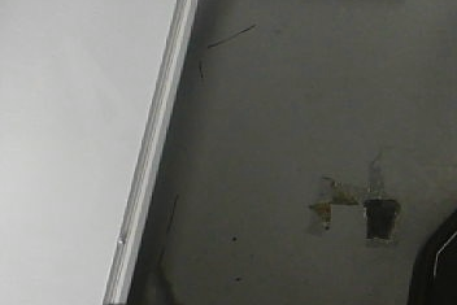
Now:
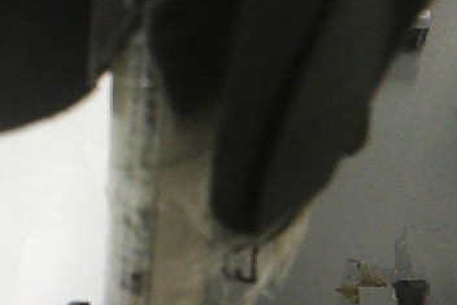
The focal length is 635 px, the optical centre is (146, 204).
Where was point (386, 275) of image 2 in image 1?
[358, 194]
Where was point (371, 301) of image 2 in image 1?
[342, 219]
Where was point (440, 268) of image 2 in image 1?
[412, 188]
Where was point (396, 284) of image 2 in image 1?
[368, 203]
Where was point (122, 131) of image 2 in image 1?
moved
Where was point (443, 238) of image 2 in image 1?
[418, 159]
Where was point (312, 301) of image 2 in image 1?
[283, 218]
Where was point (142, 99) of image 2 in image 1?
moved
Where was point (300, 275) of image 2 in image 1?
[273, 192]
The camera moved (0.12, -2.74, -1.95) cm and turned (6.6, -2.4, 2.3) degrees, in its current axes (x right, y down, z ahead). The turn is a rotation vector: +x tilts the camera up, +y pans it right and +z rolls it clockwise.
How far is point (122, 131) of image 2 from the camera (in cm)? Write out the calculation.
Same point in image 1: it moved, so can't triangulate
Depth by eye ≈ 7.3 cm
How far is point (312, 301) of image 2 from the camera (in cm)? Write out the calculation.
Same point in image 1: (283, 218)
Lens distortion: small
Corrected for the turn = (283, 218) rotated by (-6.6, 2.4, -2.3) degrees = (314, 286)
Disparity in y = 286 - 301 = -15 px
Pixels from centre = 286 - 204 = 82 px
Depth = (focal length * move down - pixels from centre * move ahead) / disparity = (635 * (-2.74) - 82 * (-1.95)) / (-15) = (-1739.9 - (-159.9)) / (-15) = -1580 / (-15) = 105.3 cm
